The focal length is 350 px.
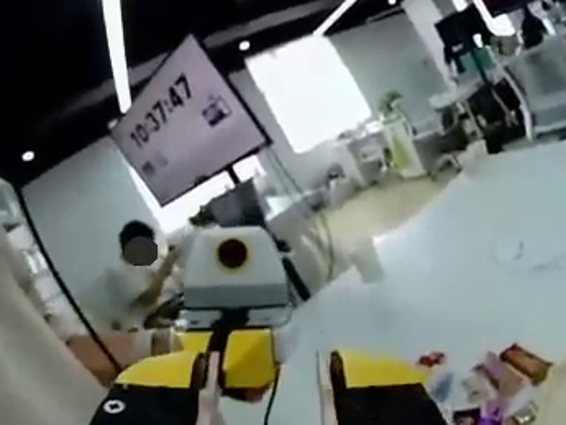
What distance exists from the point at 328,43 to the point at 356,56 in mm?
524

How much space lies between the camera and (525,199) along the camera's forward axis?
715mm

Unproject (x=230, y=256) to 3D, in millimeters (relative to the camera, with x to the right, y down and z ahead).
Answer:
(-39, 34, 259)

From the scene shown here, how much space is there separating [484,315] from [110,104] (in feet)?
14.48

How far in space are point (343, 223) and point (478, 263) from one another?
3.43 meters

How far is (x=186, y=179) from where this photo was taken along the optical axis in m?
1.09

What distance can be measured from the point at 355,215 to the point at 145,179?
3.18 m

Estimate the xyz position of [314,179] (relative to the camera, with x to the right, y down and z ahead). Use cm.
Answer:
(47.1, -49.1, 520.8)

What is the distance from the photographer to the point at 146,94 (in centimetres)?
94.9

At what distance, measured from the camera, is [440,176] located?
11.839 ft

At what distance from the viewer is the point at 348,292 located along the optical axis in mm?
843

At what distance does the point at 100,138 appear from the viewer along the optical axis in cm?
412.9

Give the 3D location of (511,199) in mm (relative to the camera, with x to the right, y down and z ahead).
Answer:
(597, -25, 768)

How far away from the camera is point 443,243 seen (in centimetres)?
79.0

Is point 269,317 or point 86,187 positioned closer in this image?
point 269,317

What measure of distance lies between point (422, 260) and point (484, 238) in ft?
0.53

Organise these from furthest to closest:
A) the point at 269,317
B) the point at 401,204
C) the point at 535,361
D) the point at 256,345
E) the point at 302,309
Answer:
the point at 401,204 > the point at 302,309 > the point at 535,361 > the point at 269,317 > the point at 256,345

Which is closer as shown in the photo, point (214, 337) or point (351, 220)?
point (214, 337)

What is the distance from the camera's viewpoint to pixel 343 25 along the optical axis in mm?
5254

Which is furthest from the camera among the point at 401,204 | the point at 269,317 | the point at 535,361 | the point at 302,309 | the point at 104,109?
the point at 104,109

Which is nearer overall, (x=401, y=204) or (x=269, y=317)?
(x=269, y=317)

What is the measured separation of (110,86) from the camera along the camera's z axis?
346.2 centimetres

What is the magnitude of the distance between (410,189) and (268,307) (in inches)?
150.69
